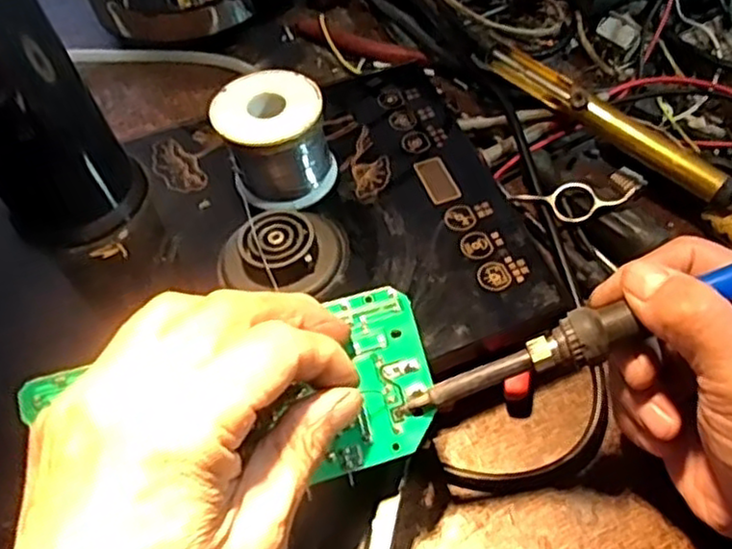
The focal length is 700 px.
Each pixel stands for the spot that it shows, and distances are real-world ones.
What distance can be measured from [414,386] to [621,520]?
0.385 feet

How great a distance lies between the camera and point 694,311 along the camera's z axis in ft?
0.735

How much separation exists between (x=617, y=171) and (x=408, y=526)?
0.244m

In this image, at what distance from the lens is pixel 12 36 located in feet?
1.000

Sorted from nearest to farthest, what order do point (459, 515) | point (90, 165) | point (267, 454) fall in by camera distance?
point (267, 454) → point (459, 515) → point (90, 165)

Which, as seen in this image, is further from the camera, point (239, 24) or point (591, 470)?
point (239, 24)

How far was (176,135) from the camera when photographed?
41.3 cm

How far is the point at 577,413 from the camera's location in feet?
1.083

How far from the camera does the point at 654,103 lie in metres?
0.430

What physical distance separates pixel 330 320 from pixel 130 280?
4.92 inches

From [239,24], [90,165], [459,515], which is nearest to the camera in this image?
[459,515]

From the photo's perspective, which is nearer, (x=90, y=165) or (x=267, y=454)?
(x=267, y=454)

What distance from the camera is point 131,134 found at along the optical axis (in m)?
0.490

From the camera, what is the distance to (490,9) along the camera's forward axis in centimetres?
52.7

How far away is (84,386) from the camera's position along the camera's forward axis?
0.237 metres

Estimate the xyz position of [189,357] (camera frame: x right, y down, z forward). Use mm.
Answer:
(-55, 27, 240)

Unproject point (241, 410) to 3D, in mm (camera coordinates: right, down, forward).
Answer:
(-36, 41, 220)

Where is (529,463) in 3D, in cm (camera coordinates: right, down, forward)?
(7.8, 8.9, 32.2)

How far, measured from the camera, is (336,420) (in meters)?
0.258

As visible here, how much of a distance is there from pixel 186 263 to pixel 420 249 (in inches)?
4.47

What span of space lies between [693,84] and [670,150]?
81 mm

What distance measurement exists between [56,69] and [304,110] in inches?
4.17
